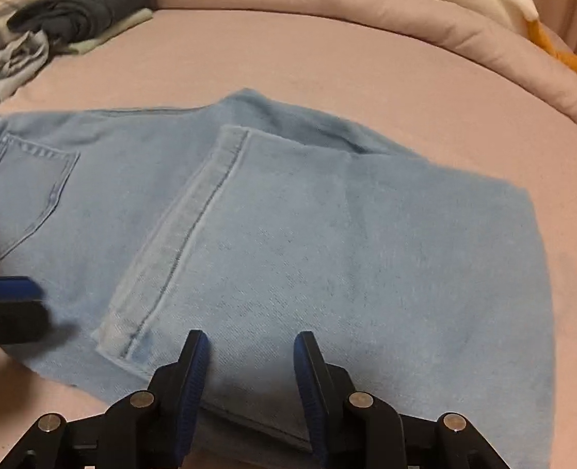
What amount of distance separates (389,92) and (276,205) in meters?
0.232

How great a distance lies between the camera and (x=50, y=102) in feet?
0.884

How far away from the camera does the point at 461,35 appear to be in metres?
0.370

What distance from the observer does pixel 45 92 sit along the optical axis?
0.286m

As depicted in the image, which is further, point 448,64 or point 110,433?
point 448,64

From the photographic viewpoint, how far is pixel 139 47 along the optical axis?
1.178 feet

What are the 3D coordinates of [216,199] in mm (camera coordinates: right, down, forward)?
(-37, -18, 162)

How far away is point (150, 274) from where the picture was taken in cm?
13.8

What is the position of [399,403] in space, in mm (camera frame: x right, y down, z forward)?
(46, 66, 109)

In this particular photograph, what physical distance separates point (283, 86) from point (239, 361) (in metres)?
0.265

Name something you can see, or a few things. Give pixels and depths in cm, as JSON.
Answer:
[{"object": "rolled duvet", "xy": [384, 25], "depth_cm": 41.0}]

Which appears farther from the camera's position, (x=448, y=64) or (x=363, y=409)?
(x=448, y=64)

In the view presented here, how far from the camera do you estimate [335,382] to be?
8.4cm

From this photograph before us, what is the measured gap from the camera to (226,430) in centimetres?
10.0

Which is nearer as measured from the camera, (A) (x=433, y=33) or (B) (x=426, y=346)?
(B) (x=426, y=346)

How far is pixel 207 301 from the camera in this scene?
13.1 cm

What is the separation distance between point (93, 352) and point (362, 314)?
4.78 inches

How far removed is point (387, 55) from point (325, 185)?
1.075 feet
